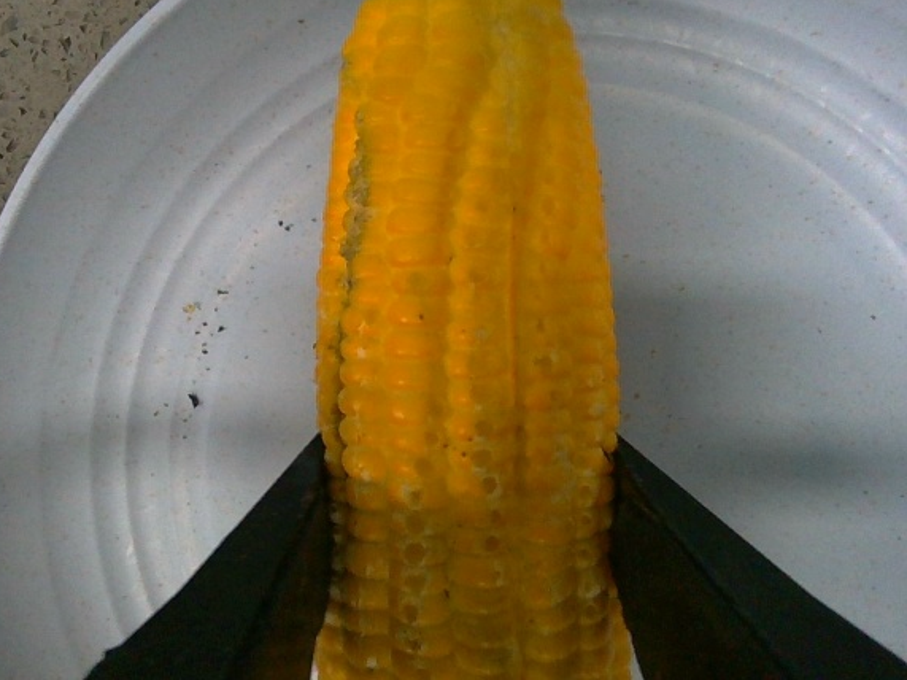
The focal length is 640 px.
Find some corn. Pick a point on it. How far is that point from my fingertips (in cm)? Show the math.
Where the fingertips would meet: at (449, 448), depth ~ 10.0 cm
Corn: at (467, 363), depth ~ 7.8 cm
Ahead = object depth - fingertip depth = 7.8 - 10.0 = -2.2 cm
Right of the fingertips ~ 0.1 cm
Down from the fingertips ~ -1.6 cm
Straight-line distance = sqrt(ahead**2 + right**2 + down**2) = sqrt((-2.2)**2 + 0.1**2 + (-1.6)**2) = 2.7 cm
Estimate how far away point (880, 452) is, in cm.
11.8
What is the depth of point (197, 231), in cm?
12.6
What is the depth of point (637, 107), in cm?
11.9
